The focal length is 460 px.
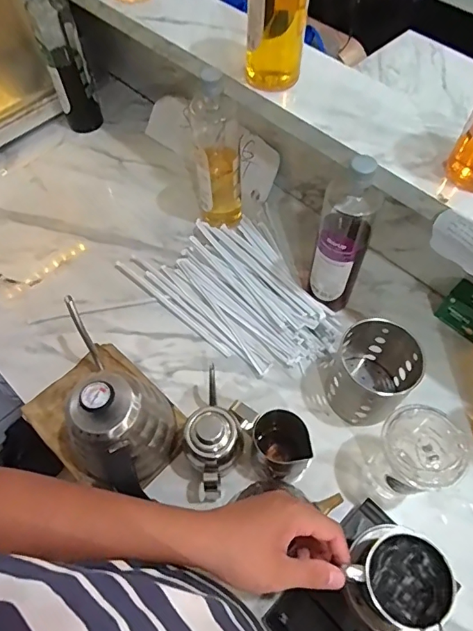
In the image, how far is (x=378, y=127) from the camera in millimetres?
557

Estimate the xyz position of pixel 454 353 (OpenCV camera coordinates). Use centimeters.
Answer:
(32.6, 5.6, 68.3)

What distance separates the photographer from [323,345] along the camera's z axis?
0.676m

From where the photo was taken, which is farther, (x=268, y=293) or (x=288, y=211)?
(x=288, y=211)

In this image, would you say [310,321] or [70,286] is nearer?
[310,321]

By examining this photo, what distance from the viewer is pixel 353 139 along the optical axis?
550 millimetres

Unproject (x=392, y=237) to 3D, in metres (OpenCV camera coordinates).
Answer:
(0.250, -0.125, 0.731)

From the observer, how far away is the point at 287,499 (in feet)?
1.365

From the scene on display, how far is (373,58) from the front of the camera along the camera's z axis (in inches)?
47.25

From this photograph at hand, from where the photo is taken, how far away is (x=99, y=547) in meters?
0.369

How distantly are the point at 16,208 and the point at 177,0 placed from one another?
0.456m

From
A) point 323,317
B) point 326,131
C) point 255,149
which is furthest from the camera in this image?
point 255,149

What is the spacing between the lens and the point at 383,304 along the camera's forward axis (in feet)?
2.354

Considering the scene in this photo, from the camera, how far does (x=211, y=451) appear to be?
530 mm

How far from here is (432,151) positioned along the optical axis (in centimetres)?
52.6

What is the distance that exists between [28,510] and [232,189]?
0.545 metres

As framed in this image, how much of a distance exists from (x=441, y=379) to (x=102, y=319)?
52.0cm

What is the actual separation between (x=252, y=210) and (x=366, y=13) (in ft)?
3.323

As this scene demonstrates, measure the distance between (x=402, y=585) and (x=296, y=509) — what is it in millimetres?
111

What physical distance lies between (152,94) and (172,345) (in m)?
0.584

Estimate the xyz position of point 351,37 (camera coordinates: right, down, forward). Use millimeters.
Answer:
(370, -894, 1468)

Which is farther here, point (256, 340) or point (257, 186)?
point (257, 186)

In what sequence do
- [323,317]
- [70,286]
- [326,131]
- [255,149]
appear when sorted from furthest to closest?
1. [255,149]
2. [70,286]
3. [323,317]
4. [326,131]
